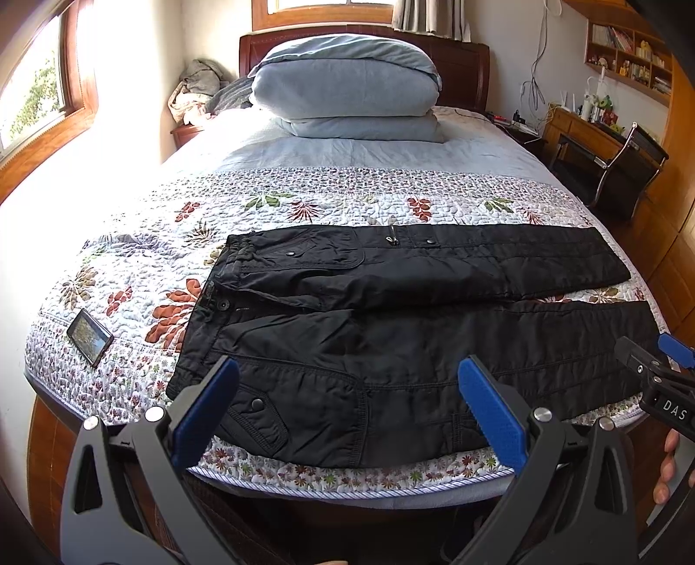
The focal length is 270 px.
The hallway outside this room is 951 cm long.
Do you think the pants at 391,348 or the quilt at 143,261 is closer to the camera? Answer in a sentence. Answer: The pants is closest.
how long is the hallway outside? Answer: 951 cm
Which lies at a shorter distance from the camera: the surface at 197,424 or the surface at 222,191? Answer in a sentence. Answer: The closer one is the surface at 197,424.
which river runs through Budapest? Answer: The Danube
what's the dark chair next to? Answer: It's next to the wooden desk on the right.
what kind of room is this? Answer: It looks like a bedroom with wood-framed windows.
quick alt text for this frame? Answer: Black pants laid out flat, gripper in front
